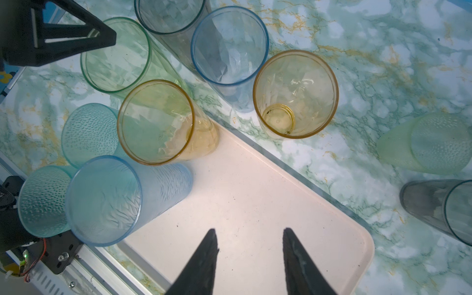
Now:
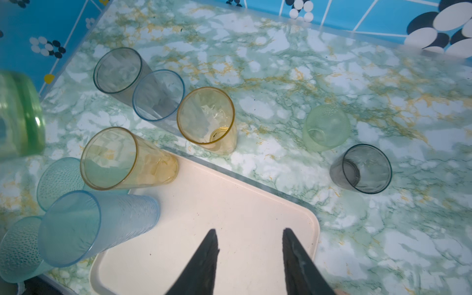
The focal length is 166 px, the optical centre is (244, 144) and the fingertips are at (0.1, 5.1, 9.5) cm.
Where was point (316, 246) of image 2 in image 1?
[364, 270]
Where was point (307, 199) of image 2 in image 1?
[364, 216]
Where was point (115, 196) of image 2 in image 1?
[155, 169]
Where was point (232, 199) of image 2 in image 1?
[276, 193]
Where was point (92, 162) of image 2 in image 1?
[131, 120]
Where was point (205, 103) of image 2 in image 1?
[289, 71]
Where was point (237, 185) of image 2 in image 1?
[285, 179]
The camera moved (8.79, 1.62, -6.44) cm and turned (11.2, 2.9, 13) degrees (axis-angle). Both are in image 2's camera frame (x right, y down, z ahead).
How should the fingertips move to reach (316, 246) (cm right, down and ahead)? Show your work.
Same point in image 1: (364, 270)
Lens distortion: small
Without the rotation = (364, 270) rotated by (-11.2, -2.9, -13) degrees = (402, 287)
Disparity in x = 402 - 316 = 86 px
Pixels from centre = 402 - 244 = 158 px
Depth = (focal length * move right - pixels from centre * move ahead) / disparity = (166 * 8.79 - 158 * (-6.44)) / 86 = (1459.14 - (-1017.52)) / 86 = 2476.66 / 86 = 28.8 cm
Right of the camera: about 12.3 cm
Down from the camera: about 16.7 cm
From the fingertips = (right, down, depth) - fingertips = (12.3, 16.7, 28.8) - (0.1, 5.1, 9.5) = (12.2, 11.6, 19.3) cm
If I closed now, would that point be between the fingertips? no
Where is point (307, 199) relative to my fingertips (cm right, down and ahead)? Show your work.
Same point in image 1: (364, 216)
Lens distortion: small
Without the rotation = (364, 216) rotated by (-11.2, -2.9, -13) degrees = (379, 223)
Disparity in x = 379 - 307 = 72 px
Pixels from centre = 379 - 244 = 135 px
Depth = (focal length * move right - pixels from centre * move ahead) / disparity = (166 * 8.79 - 135 * (-6.44)) / 72 = (1459.14 - (-869.4)) / 72 = 2328.54 / 72 = 32.3 cm
Right of the camera: about 12.2 cm
Down from the camera: about 10.1 cm
From the fingertips = (right, down, depth) - fingertips = (12.2, 10.1, 32.3) - (0.1, 5.1, 9.5) = (12.1, 5.0, 22.8) cm
If I closed now, would that point be between the fingertips? no
